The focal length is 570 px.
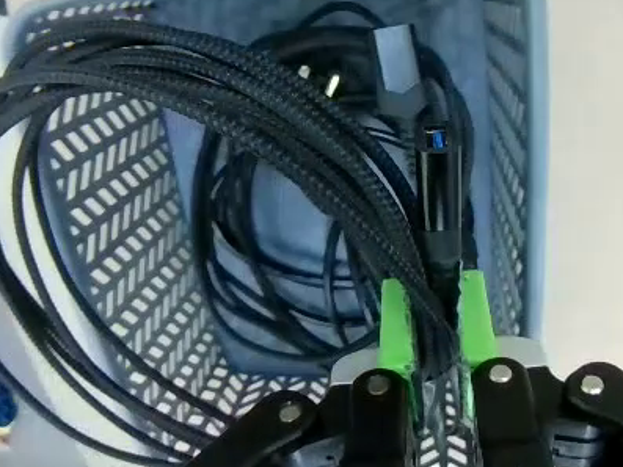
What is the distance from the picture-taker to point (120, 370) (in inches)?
12.01

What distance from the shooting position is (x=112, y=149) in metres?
0.301

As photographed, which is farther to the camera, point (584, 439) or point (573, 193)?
point (573, 193)

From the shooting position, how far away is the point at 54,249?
261 millimetres

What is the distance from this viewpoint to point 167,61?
135mm

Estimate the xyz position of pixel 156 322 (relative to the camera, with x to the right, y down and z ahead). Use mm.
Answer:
(-98, 56, 347)

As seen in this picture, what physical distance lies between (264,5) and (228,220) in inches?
5.38

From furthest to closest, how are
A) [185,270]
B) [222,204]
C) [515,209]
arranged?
[185,270], [222,204], [515,209]

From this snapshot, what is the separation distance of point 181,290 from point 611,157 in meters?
0.290

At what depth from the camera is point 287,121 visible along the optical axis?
0.136 meters

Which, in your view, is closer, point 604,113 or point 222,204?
point 604,113

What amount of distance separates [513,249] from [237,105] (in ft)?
0.535

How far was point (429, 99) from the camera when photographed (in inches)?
7.73

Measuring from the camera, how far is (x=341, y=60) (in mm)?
282

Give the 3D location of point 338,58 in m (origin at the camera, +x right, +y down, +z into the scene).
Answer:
(0.013, -0.089, 0.281)

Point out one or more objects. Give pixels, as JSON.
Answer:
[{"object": "coiled cable", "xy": [261, 105]}]

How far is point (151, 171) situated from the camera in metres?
0.342

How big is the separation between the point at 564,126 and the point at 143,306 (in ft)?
0.896
